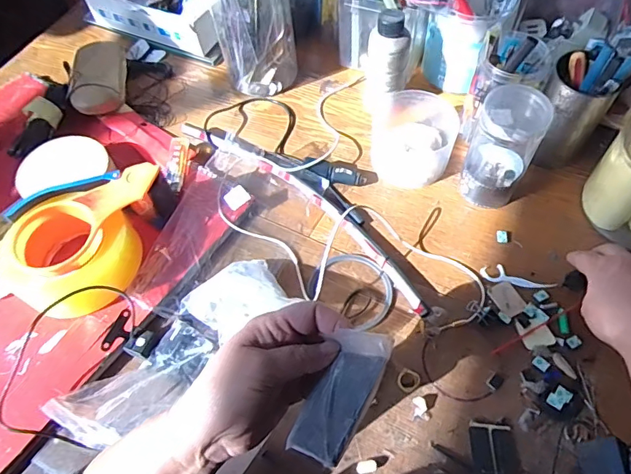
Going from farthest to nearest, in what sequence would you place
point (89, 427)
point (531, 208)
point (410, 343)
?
point (531, 208)
point (410, 343)
point (89, 427)

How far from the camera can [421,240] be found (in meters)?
0.506

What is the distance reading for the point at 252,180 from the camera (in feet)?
1.788

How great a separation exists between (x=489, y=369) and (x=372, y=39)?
14.93 inches

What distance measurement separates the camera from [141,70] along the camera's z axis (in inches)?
26.60

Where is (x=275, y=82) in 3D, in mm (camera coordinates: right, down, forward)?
(-54, -210, 628)

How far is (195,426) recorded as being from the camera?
0.281 metres

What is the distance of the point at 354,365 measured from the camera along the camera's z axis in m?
0.281

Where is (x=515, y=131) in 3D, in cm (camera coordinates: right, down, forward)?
(18.4, -9.7, 42.2)

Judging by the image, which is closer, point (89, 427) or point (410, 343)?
point (89, 427)

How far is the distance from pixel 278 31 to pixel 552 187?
0.381 m

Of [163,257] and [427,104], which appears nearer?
[163,257]

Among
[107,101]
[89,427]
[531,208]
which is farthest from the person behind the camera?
[107,101]

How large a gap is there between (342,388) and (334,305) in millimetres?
194

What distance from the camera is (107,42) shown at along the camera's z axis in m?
0.713

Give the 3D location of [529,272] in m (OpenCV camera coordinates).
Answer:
(0.224, 0.037, 0.478)

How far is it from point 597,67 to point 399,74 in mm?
207

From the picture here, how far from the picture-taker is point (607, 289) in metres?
0.356

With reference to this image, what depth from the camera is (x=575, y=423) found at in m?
0.396

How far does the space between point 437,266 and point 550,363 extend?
13.9cm

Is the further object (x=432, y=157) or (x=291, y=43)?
(x=291, y=43)

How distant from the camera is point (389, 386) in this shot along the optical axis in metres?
0.421

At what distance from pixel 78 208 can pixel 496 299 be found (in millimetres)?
425
